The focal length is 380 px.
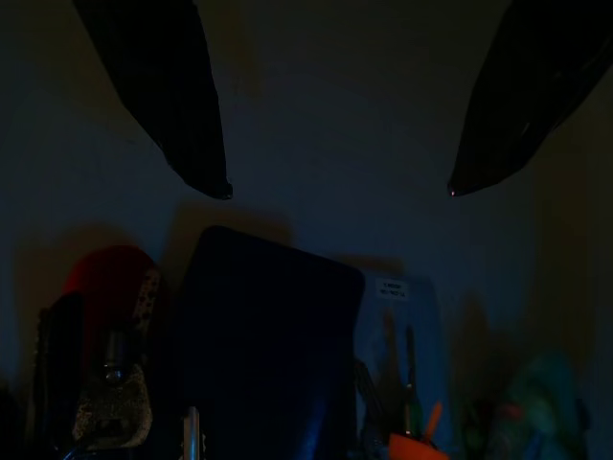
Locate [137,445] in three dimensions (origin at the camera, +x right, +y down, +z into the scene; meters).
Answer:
(-0.056, 0.068, 0.124)

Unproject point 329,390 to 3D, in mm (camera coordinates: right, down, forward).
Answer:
(9, 62, 153)

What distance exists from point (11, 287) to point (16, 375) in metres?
0.030

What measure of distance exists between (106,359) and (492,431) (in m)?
0.192

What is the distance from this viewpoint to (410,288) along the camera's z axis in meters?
0.225

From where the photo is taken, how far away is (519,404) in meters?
0.201

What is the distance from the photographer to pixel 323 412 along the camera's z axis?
5.94 inches

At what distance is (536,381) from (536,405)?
13 mm

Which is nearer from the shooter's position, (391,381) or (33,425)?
(33,425)

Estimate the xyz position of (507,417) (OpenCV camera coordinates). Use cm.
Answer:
(10.7, 9.6, 20.0)

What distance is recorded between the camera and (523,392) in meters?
0.204

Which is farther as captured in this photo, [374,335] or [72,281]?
[374,335]

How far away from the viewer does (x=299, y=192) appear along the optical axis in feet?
0.685

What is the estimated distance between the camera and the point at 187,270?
16.0 centimetres

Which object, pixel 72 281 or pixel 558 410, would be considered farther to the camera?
pixel 558 410

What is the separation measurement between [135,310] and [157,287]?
0.012 metres

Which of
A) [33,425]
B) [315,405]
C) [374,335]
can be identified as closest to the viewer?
[33,425]

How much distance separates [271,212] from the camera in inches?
7.69

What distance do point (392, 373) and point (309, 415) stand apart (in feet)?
0.193

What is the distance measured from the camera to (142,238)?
0.517 feet

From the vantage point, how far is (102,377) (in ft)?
0.394

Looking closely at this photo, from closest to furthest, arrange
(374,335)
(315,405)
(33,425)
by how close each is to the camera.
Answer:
(33,425) < (315,405) < (374,335)

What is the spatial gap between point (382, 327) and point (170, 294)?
108 mm
